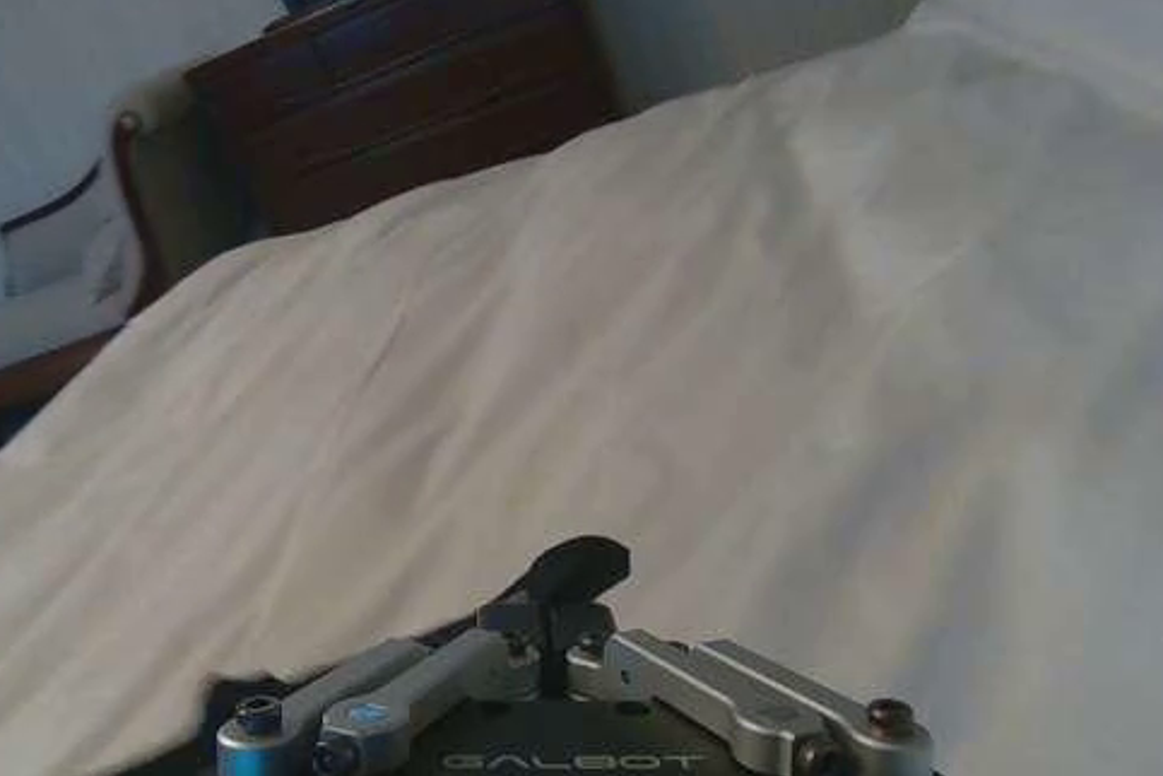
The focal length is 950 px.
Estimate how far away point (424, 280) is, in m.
0.923
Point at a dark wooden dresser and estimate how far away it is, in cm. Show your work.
Pixel: (465, 68)
Edge pixels: (235, 164), (584, 12)
Size in the image = √((584 - 235)² + (164 - 12)²) = 381 px
Physical size ≈ 110.9 cm
Distance = focal length × physical size / size in the image = 950 × 110.9 / 381 = 276.5 cm
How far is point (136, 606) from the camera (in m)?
0.583
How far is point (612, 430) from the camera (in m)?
0.555
